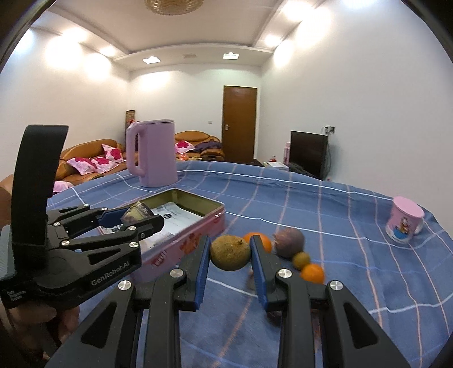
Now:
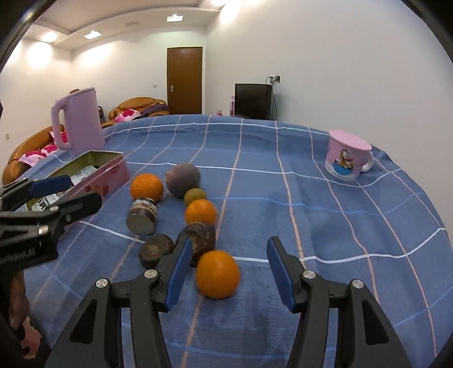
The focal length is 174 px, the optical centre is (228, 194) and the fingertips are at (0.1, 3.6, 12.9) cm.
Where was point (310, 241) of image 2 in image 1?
[383, 296]
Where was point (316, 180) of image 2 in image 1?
[381, 244]
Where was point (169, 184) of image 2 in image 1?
[281, 247]
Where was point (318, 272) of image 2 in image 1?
[387, 319]
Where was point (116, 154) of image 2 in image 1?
[216, 204]
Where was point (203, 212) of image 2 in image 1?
[318, 275]
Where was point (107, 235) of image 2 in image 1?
[219, 287]
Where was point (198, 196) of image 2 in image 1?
[307, 260]
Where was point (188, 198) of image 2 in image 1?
[298, 261]
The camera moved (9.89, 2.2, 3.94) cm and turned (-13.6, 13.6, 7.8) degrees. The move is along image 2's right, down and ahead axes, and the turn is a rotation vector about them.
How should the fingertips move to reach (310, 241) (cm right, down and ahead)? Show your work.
Match in image 1: (383, 296)
Lens distortion: too large to triangulate
Depth ≈ 16.5 cm
Right of the camera ≈ 8.7 cm
Down from the camera ≈ 4.9 cm
Offset = (right, down, depth) − fingertips = (8.7, 4.9, 16.5) − (0.1, 3.6, 12.9) = (8.6, 1.3, 3.6) cm
Would closing now pinch that exact spot? no
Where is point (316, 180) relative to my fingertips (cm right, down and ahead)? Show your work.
Match in image 1: (381, 244)
Lens distortion: too large to triangulate
Depth ≈ 28.9 cm
Right of the camera ≈ 16.2 cm
Down from the camera ≈ -2.6 cm
Offset = (right, down, depth) − fingertips = (16.2, -2.6, 28.9) − (0.1, 3.6, 12.9) = (16.1, -6.2, 16.0) cm
Would closing now pinch that exact spot? no
